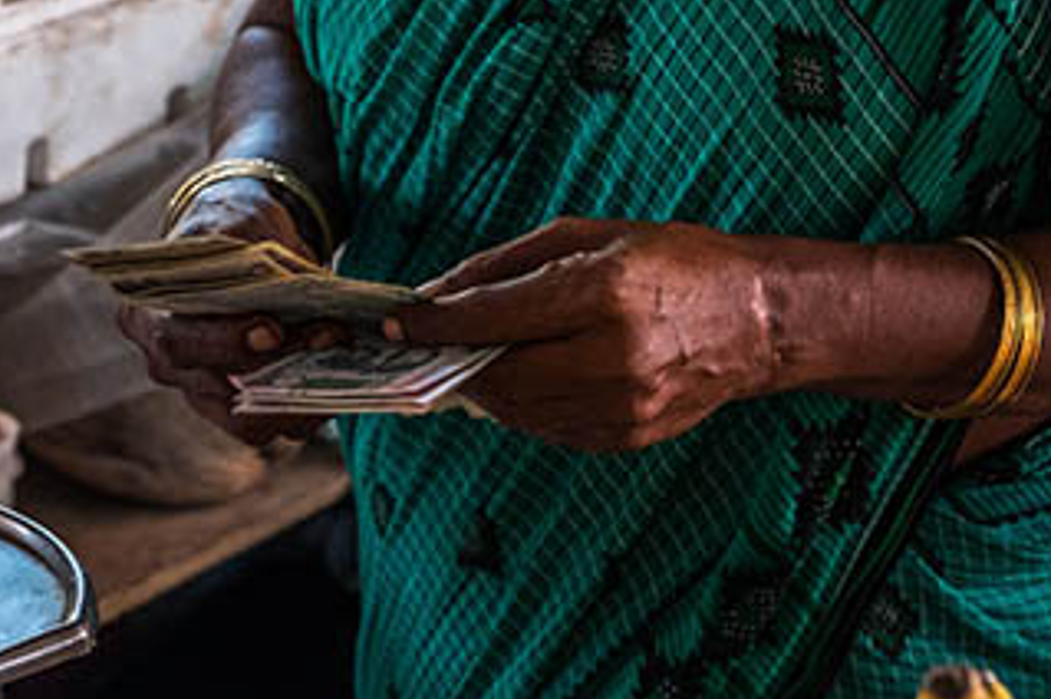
> How far away from the viewer does the banknote @ (235, 281) sit in m? Roughly is fine. Answer in JSON.
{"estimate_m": 1.4}
